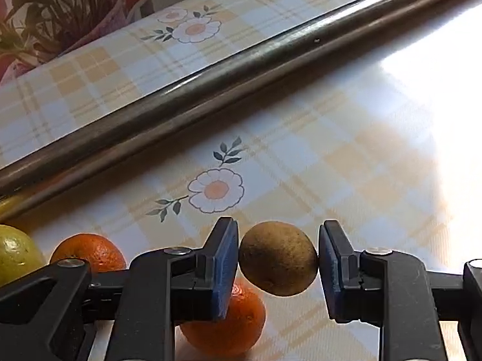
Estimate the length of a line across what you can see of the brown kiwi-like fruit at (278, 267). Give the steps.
Physical size ≈ 2.2 cm
Opposite edges: (278, 221), (278, 295)
Apparent size = 295 - 221 = 74 px
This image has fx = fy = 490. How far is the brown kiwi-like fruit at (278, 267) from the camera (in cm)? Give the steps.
Depth = focal length · physical size / apparent size = 490 · 2.2 / 74 = 14.6 cm
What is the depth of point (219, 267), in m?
0.112
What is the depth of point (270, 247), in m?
0.135
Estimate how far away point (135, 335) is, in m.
0.071
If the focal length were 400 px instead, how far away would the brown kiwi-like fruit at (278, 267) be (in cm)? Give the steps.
Depth = focal length · physical size / apparent size = 400 · 2.2 / 74 = 11.9 cm
